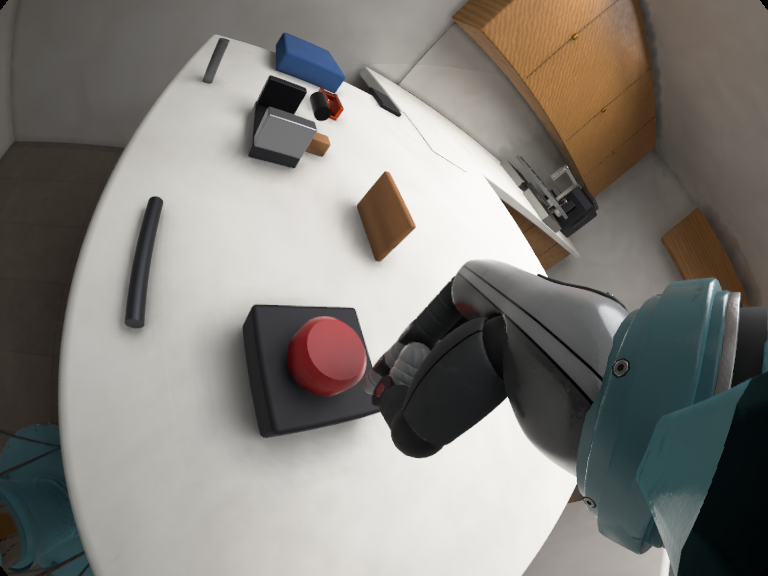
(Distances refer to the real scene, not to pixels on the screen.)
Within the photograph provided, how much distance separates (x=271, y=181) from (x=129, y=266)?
0.660 ft

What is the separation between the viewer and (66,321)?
0.111 meters

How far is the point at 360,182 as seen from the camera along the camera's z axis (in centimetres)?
44.3

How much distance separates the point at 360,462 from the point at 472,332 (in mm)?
184

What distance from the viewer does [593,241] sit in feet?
9.739

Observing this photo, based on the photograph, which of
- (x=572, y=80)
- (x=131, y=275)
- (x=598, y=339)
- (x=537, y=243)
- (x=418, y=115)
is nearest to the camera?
(x=598, y=339)

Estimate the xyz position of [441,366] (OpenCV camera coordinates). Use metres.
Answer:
(0.018, 0.024, 0.085)

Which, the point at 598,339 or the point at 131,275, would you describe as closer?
the point at 598,339

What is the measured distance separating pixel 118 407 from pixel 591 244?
4104mm

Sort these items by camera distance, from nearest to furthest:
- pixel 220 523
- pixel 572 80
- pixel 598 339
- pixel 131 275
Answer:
pixel 598 339 → pixel 220 523 → pixel 131 275 → pixel 572 80

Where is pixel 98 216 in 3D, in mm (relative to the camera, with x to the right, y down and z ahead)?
(-252, -63, 156)

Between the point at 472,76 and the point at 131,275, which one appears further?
the point at 472,76

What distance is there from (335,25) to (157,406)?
1621 millimetres

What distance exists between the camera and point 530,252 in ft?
3.126

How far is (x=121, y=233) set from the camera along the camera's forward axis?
0.549ft

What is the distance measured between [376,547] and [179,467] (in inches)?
6.37

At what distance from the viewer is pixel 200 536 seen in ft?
0.340

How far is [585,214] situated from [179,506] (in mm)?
3182

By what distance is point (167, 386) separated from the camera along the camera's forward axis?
5.79 inches

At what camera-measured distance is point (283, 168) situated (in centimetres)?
34.3

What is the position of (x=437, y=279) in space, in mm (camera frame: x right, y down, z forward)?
(81, -13, 426)

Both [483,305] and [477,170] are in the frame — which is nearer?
[483,305]

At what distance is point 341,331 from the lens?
0.187 metres
